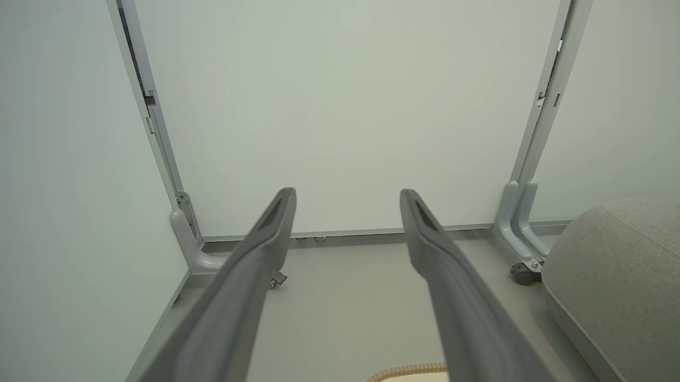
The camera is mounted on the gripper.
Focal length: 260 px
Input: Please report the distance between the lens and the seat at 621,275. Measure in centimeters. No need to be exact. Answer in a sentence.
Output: The distance between the lens and the seat at 621,275 is 41 cm.
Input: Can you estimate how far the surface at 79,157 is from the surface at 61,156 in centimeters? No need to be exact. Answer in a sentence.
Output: The distance separating the surface at 61,156 and the surface at 79,157 is roughly 3 cm.
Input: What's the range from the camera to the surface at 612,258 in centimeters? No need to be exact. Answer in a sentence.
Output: Along the camera's viewing axis, the surface at 612,258 is 44 cm out.
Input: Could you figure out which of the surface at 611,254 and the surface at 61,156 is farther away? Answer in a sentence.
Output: Between the surface at 611,254 and the surface at 61,156, the more distant from the lens is the surface at 611,254.
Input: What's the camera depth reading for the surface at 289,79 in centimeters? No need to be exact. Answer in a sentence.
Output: Looking through the camera, the surface at 289,79 is about 60 cm away.
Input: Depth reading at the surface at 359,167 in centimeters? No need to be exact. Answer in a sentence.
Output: The distance from the camera to the surface at 359,167 is 72 cm.
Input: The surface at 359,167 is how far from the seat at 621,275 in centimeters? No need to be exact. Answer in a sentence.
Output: Measured point to point, the seat at 621,275 and the surface at 359,167 are 56 cm apart.
